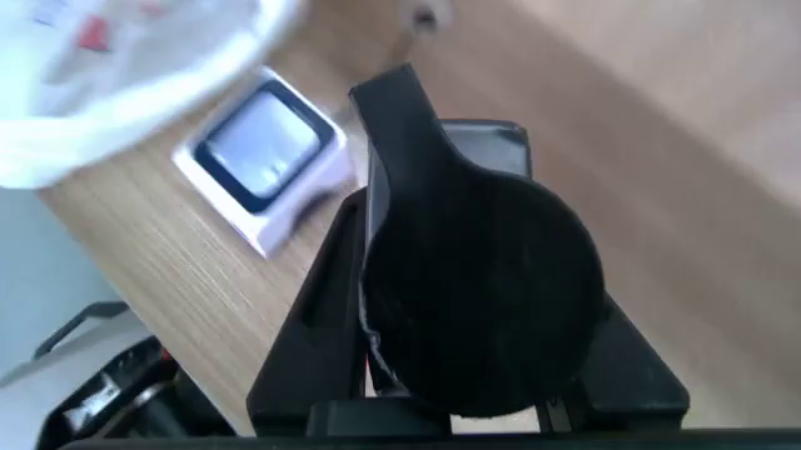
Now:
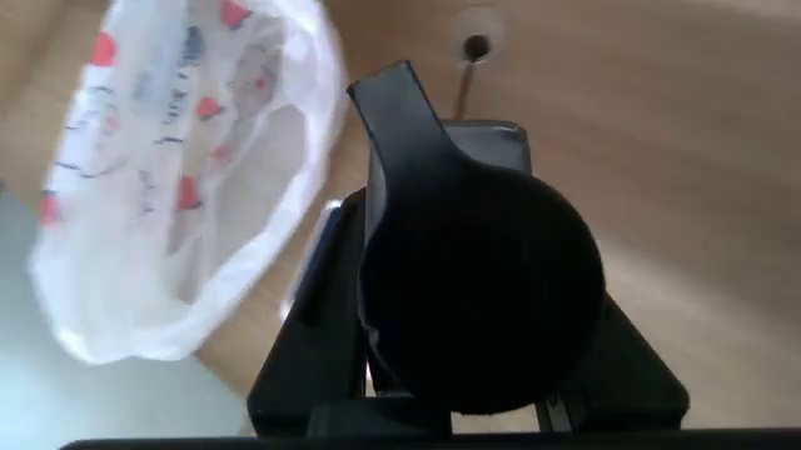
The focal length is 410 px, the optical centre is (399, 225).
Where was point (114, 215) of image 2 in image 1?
out of view
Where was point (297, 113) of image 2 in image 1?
[245, 5]
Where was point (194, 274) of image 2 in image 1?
[75, 111]
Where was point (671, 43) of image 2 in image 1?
[559, 66]
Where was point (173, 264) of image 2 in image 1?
[50, 94]
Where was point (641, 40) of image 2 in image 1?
[540, 57]
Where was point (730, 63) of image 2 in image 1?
[591, 93]
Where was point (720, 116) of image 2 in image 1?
[576, 125]
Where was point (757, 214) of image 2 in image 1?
[583, 196]
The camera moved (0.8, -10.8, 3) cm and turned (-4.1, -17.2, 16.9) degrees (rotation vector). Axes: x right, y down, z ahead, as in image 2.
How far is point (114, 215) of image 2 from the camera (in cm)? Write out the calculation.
Same point in image 1: out of view, so can't triangulate
Depth by eye ≈ 35.7 cm
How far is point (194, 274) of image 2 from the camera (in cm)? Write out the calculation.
Same point in image 1: (75, 111)
Lens distortion: small
Corrected for the turn = (75, 111) rotated by (4.1, 17.2, -16.9) degrees = (218, 169)
Shift in y = 169 − 274 = -105 px
Pixels from centre = 169 − 225 = -56 px
Depth = (focal length × move down − pixels from centre × move ahead) ÷ shift = (410 × (-10.8) − (-56) × 3) ÷ (-105) = (-4428 − (-168)) ÷ (-105) = -4260 ÷ (-105) = 40.6 cm
